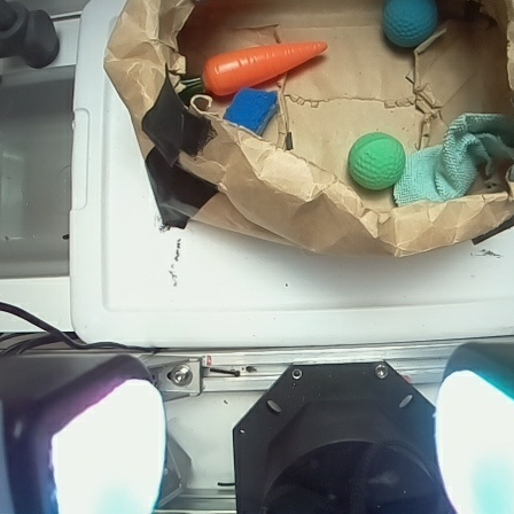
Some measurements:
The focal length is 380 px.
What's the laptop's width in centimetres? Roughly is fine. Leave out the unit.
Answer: laptop not visible
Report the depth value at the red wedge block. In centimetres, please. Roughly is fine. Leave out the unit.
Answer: red wedge block not found
